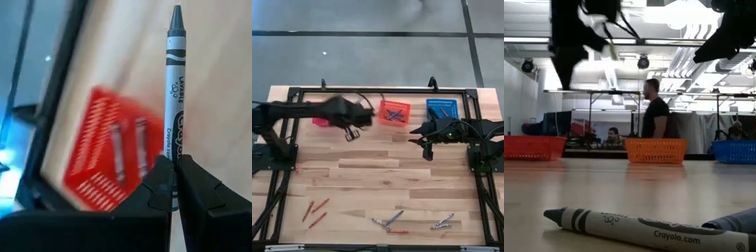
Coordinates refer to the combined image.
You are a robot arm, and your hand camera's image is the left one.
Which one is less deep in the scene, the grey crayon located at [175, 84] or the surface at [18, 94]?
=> the grey crayon located at [175, 84]
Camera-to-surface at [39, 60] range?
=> 1.74 m
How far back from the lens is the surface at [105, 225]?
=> 0.03 m
